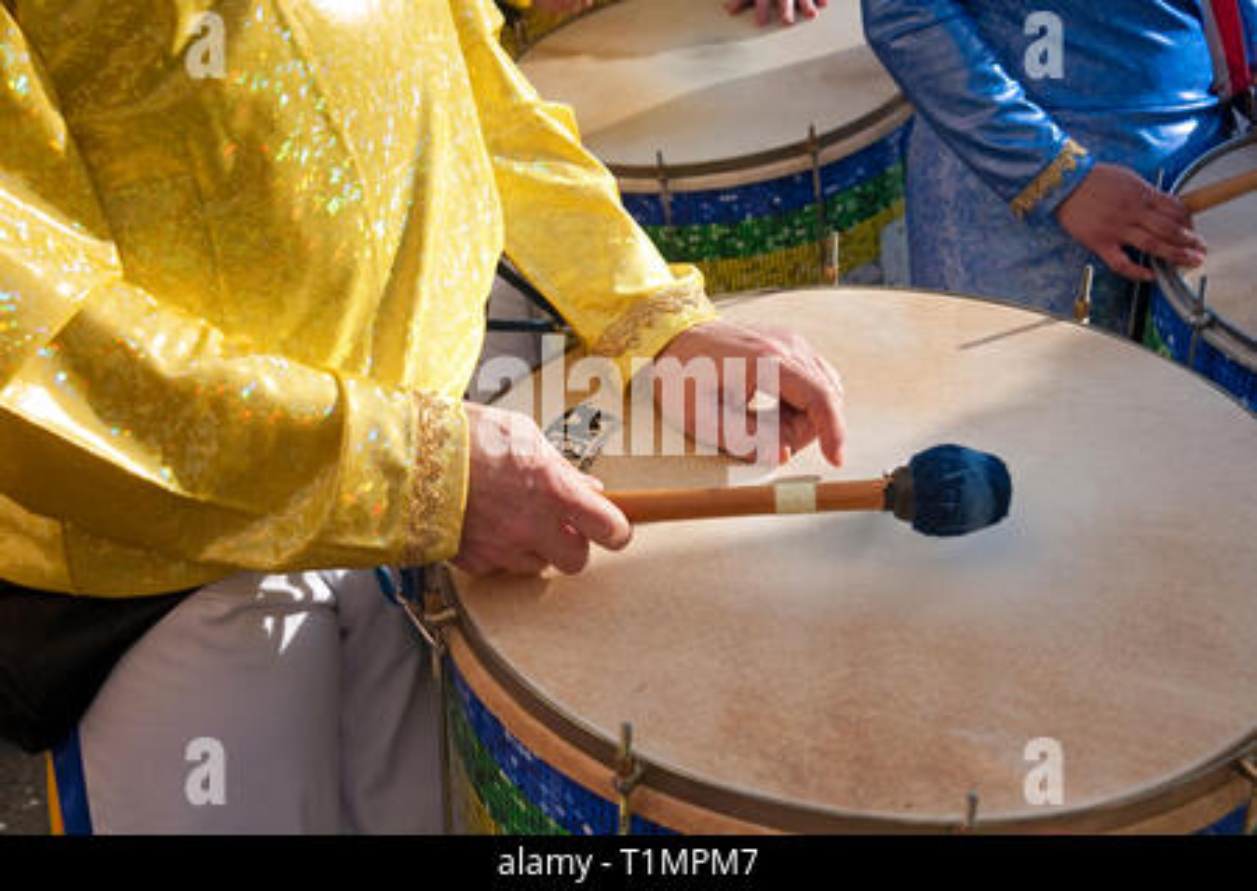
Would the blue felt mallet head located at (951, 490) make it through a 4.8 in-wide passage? yes
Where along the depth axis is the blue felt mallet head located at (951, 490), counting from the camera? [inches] 48.9 in
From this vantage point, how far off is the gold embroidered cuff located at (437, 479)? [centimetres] 121.1 cm
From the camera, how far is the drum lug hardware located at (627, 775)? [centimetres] 112.9 cm
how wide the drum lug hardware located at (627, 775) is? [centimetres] 1.4 cm
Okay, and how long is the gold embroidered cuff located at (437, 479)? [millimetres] 92 mm
